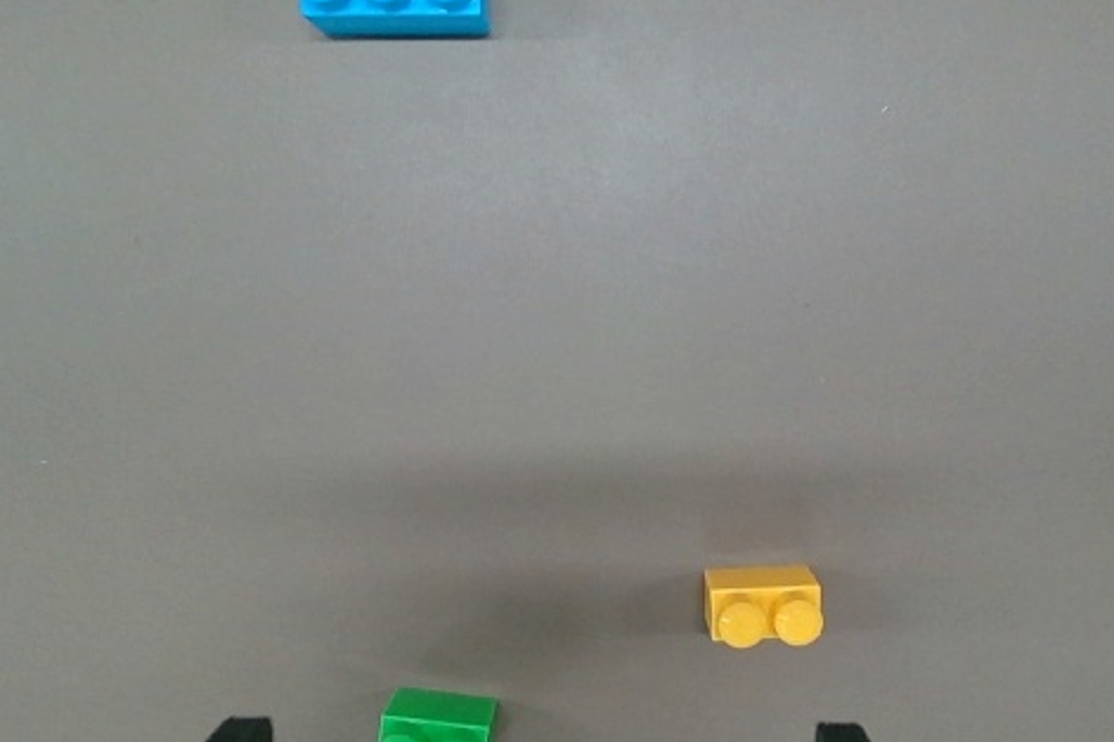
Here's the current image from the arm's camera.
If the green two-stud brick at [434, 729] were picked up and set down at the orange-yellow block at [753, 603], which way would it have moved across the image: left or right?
Right.
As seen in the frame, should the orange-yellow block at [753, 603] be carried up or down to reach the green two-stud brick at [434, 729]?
Down.
